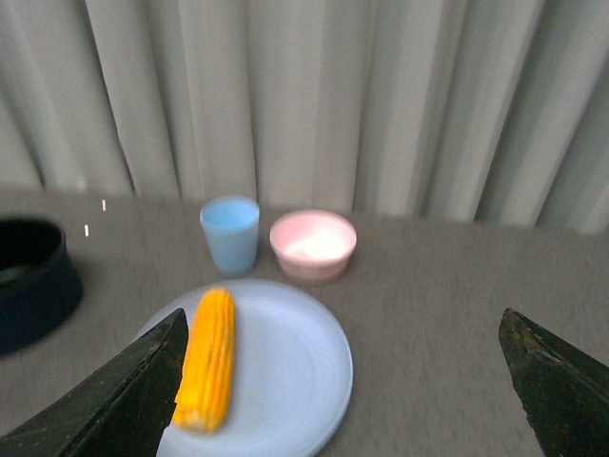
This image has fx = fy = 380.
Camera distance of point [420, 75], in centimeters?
54.3 centimeters from the camera.

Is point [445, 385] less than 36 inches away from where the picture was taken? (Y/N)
Y

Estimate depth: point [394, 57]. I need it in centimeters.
About 54.3 centimeters from the camera.

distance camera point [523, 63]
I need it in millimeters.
The camera is 552 millimeters from point [523, 63].

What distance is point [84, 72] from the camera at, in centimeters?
Depth: 57.4 centimeters.

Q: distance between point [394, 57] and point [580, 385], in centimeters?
Somewhere around 55.3 centimeters.

